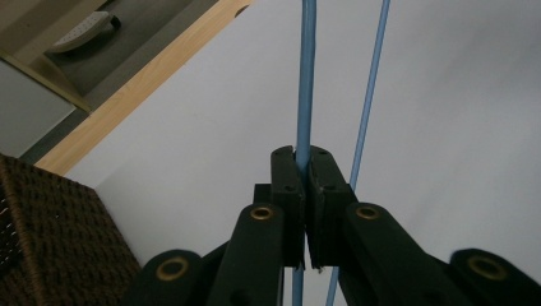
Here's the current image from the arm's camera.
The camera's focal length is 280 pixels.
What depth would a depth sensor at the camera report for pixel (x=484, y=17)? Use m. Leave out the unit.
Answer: 0.332
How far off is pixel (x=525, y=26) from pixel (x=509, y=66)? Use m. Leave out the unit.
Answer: 0.061
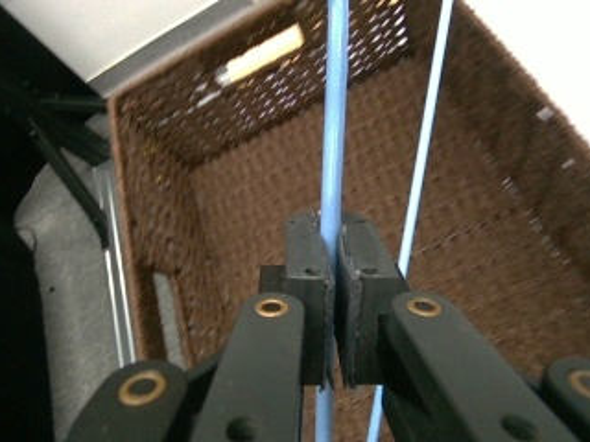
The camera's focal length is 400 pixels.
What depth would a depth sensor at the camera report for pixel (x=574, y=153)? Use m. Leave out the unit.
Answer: 0.205
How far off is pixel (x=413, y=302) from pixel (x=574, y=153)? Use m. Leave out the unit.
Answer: 0.184
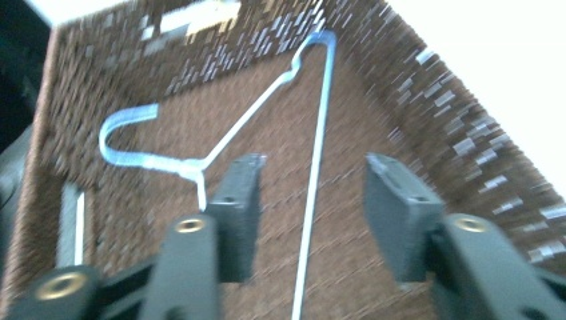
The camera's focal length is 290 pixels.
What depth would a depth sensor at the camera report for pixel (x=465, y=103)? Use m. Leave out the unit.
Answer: 0.162
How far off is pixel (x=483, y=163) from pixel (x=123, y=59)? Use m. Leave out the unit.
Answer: 0.328
